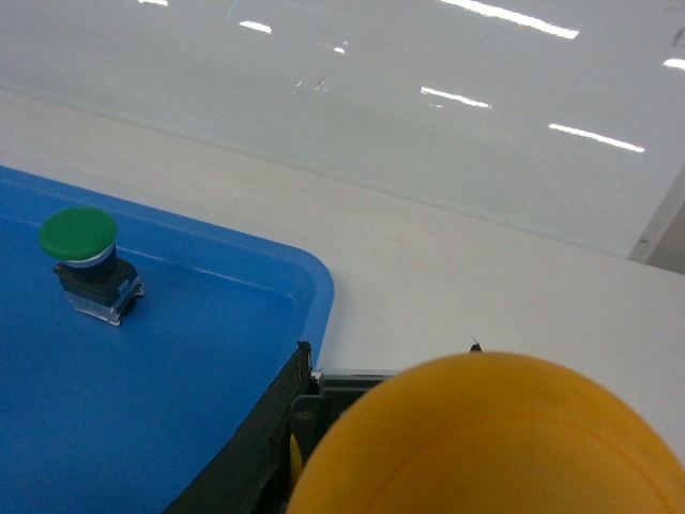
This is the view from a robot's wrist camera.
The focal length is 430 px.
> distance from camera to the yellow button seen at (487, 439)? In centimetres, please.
The depth is 5.7 centimetres.
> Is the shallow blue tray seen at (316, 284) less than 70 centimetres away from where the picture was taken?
yep
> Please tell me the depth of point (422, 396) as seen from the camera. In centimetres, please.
6.3 centimetres or so.
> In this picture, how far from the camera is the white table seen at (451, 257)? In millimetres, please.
Roughly 390 millimetres.
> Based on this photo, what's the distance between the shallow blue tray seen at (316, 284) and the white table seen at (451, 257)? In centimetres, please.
They're about 15.1 centimetres apart.
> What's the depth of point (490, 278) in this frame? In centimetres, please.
Maybe 38.4 centimetres.
